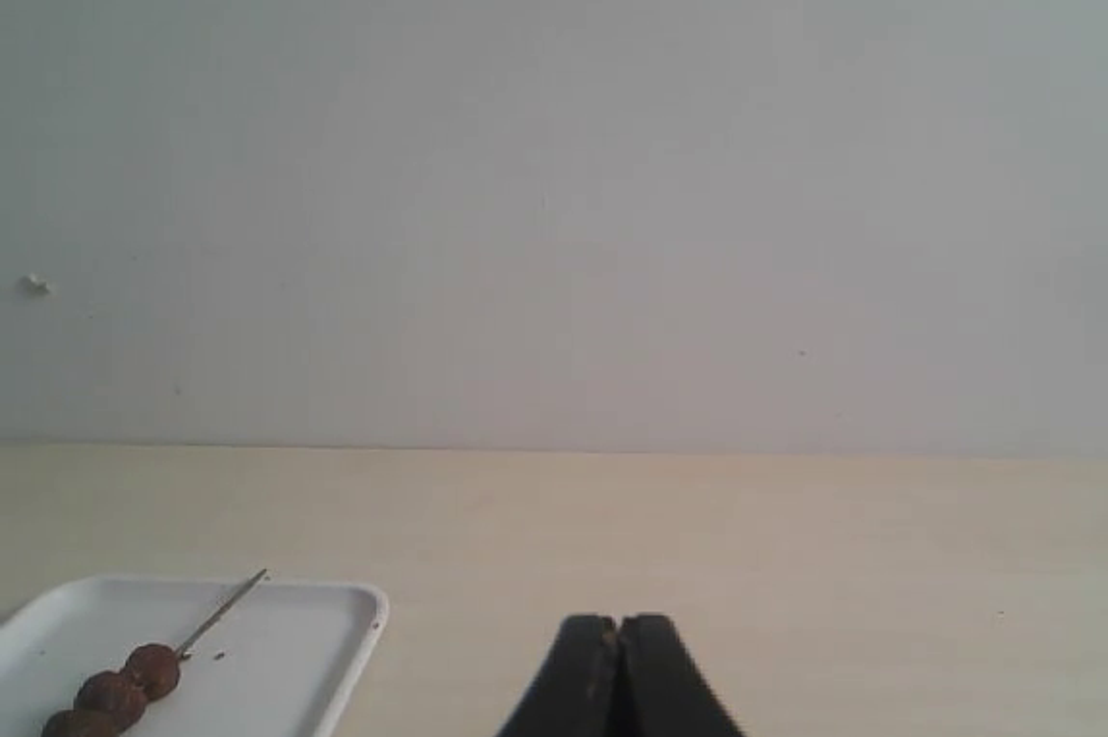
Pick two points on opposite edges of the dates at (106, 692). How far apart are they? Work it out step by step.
Real size ~ 2.9 cm
Edges: (85, 681), (141, 711)
Apparent size = sqrt((141 - 85)**2 + (711 - 681)**2) = 64 px
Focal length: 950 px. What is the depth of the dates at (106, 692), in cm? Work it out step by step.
Depth = focal length * real size / apparent size = 950 * 2.9 / 64 = 43.0 cm
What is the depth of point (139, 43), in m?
0.596
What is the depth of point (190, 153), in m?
0.624
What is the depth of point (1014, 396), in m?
0.654
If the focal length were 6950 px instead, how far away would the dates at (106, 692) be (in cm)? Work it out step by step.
Depth = focal length * real size / apparent size = 6950 * 2.9 / 64 = 314.9 cm
